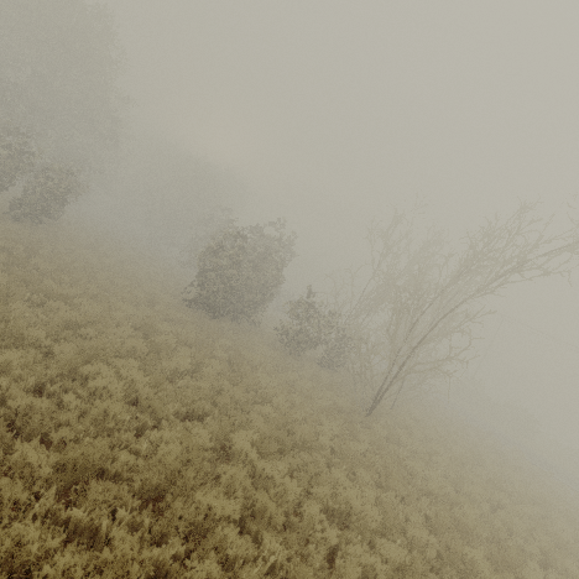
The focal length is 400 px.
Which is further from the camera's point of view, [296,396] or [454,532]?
[296,396]

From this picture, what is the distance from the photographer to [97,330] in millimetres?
11686

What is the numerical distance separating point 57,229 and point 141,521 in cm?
2504

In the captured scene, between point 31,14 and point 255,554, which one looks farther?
point 31,14

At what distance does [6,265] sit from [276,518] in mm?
12699

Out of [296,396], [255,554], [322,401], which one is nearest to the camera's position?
[255,554]

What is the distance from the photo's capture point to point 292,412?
11.1m

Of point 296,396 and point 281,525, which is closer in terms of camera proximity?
point 281,525

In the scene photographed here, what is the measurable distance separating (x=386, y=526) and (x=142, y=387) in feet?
19.3

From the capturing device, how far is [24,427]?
630 centimetres

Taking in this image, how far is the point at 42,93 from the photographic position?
31.9 metres

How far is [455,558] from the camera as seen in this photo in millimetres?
7708

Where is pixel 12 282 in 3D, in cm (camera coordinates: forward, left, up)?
(1189, 772, 18)

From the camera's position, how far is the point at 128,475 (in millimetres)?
6223

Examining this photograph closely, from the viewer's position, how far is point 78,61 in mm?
29926

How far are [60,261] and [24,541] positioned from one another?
50.5ft

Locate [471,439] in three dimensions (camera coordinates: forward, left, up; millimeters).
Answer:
(23592, -11351, -9322)

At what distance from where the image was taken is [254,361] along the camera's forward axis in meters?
15.9

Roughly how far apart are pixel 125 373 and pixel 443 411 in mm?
26632

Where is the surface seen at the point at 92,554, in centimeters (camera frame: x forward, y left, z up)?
(474, 222, -303)

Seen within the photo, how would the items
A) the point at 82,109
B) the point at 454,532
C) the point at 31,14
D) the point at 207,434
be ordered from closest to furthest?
the point at 207,434
the point at 454,532
the point at 31,14
the point at 82,109
